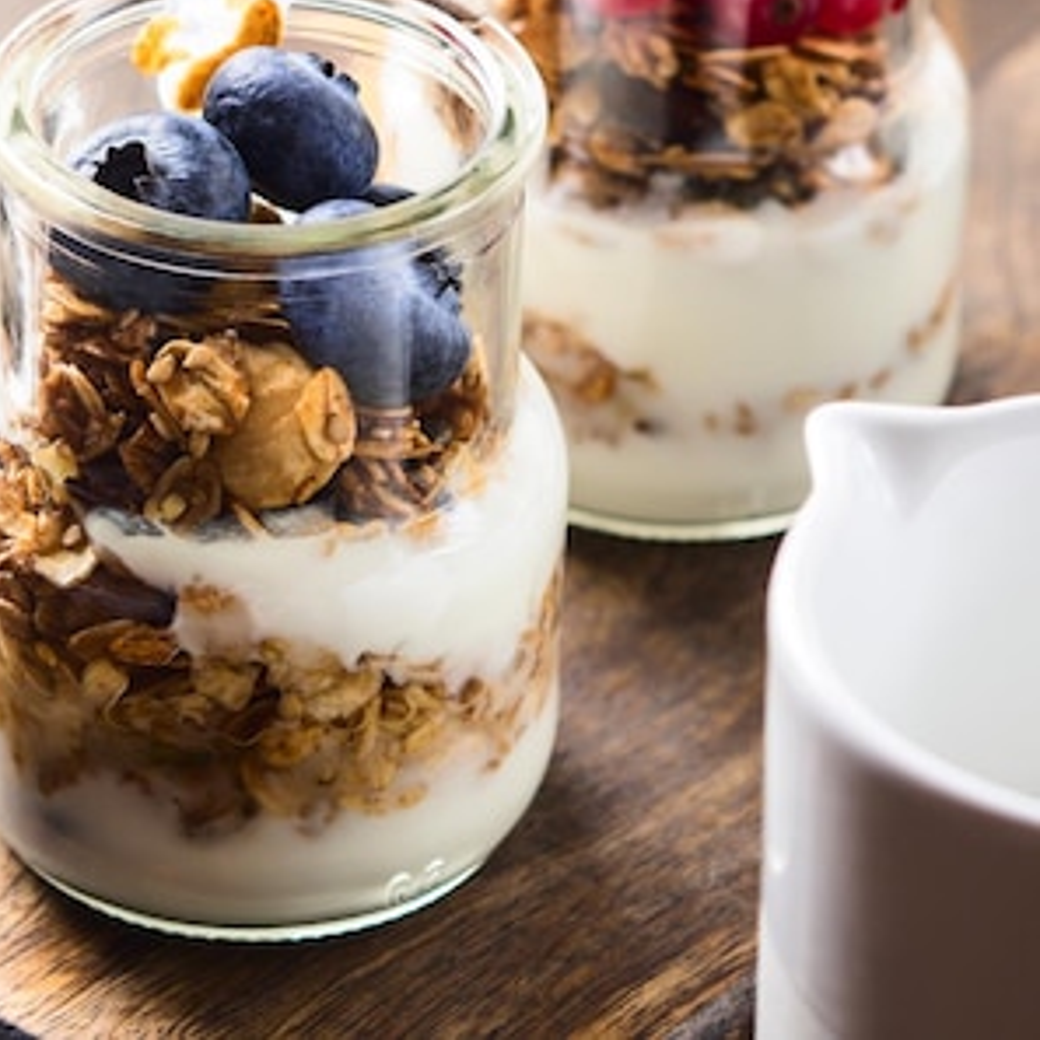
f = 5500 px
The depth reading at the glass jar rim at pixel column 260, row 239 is 527 mm.
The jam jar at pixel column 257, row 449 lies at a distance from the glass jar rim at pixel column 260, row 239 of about 21 mm.
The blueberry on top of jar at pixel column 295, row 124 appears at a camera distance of 547 mm.
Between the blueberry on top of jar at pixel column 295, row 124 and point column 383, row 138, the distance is 26 mm.
